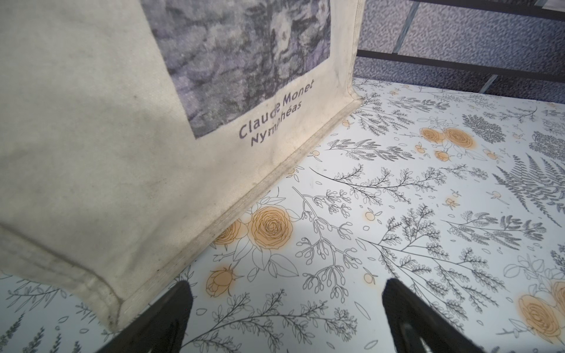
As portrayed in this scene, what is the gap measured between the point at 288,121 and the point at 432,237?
173 millimetres

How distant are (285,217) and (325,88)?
0.149 metres

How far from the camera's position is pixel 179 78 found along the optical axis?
97mm

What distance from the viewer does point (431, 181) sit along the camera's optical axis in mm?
227

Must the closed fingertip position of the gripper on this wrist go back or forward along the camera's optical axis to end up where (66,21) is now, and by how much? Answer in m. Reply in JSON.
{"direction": "back", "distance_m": 0.030}

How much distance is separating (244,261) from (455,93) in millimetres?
439

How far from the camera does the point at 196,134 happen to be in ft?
0.391

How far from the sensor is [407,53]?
365mm

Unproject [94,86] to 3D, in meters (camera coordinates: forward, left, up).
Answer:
(0.078, 0.076, 0.033)

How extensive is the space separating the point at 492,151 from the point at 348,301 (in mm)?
288

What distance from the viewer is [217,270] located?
0.154m

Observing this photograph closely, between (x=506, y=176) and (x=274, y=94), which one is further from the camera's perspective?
(x=506, y=176)

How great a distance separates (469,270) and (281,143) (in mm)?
201

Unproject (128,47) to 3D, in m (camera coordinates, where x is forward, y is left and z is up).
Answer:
(0.080, 0.063, 0.048)

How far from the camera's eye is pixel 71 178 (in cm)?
8.6

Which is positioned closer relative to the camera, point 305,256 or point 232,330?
point 232,330

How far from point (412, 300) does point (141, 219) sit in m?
0.144

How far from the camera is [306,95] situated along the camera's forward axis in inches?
8.04

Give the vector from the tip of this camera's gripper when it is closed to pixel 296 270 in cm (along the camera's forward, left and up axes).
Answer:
(6.4, -0.9, -2.1)

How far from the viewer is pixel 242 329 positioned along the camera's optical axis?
0.134 m

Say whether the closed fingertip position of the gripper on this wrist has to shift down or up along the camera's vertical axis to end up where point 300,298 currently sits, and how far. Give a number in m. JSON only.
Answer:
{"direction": "down", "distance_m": 0.036}

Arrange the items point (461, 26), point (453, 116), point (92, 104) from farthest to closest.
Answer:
point (461, 26)
point (453, 116)
point (92, 104)

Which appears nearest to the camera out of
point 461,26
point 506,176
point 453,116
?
point 506,176

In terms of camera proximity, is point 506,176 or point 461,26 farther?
point 461,26

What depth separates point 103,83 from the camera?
0.261ft

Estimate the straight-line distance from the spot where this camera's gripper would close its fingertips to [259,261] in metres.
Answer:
0.070

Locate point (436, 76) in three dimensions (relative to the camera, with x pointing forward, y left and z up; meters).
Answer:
(0.389, -0.298, 0.182)
